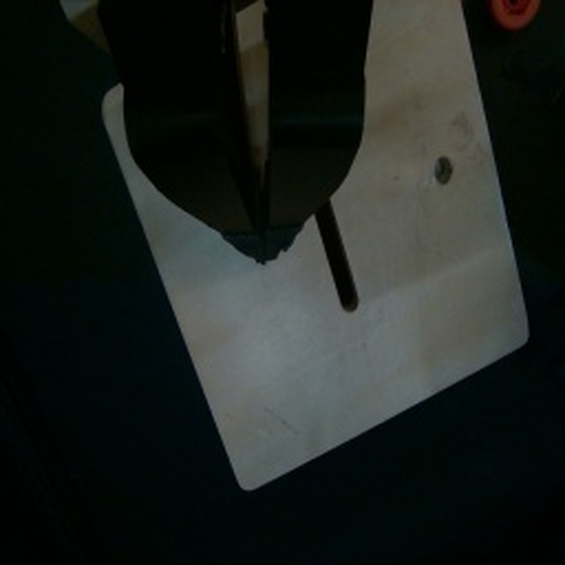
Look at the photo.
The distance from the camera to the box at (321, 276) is 16 cm.
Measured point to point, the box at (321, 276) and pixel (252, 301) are 3 cm apart.
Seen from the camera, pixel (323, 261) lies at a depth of 16 cm.
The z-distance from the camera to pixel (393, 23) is 14 cm.
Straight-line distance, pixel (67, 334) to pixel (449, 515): 35 cm.
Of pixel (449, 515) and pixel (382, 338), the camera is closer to pixel (382, 338).
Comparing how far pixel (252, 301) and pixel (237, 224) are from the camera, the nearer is pixel (237, 224).
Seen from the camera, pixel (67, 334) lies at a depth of 28 cm.
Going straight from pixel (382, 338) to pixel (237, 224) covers 9 cm.
